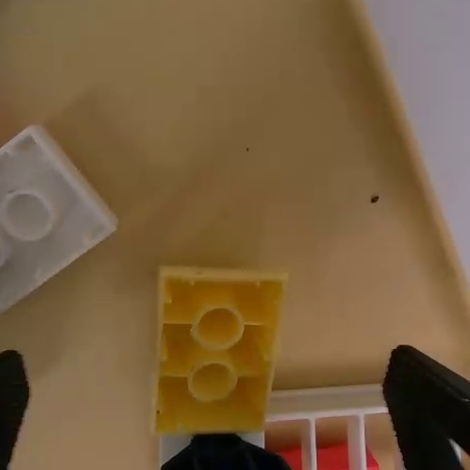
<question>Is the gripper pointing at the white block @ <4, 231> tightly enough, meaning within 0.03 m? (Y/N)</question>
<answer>N</answer>
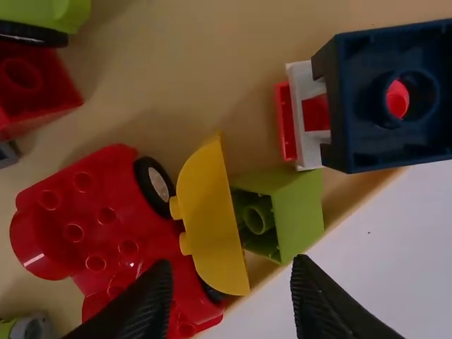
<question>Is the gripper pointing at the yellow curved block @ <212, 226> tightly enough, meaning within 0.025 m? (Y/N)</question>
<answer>Y</answer>
